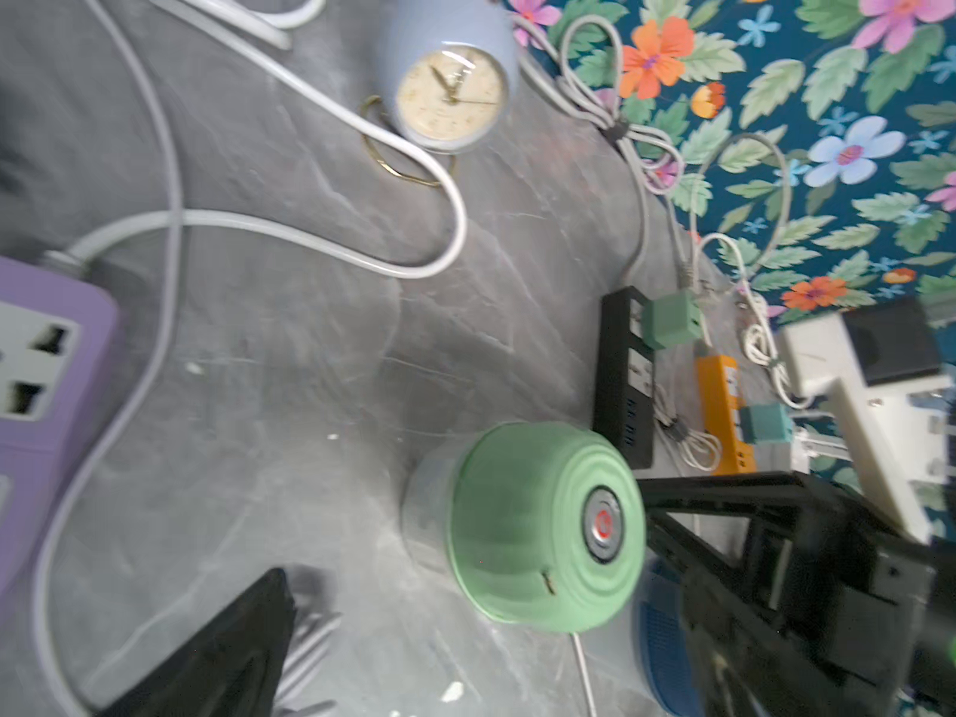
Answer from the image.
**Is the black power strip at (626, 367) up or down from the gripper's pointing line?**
Down

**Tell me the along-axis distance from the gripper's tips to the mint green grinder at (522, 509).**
4.2 cm

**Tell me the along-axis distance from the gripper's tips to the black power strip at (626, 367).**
24.9 cm

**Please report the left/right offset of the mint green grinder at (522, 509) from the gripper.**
Right by 1.0 cm

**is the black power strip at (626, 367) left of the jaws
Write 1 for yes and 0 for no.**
0

